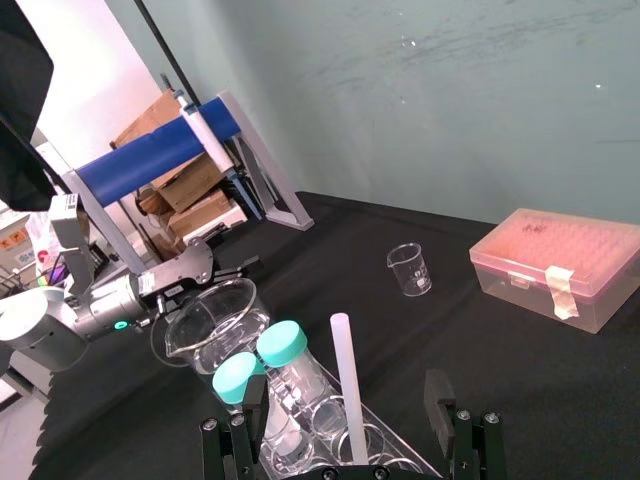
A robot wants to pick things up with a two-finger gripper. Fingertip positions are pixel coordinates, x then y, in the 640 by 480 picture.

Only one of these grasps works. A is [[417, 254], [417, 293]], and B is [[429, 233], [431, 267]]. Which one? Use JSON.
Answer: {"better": "A", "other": "finger_hits_object"}

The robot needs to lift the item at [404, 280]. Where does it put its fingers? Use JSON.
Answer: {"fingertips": [[386, 283], [436, 265]]}

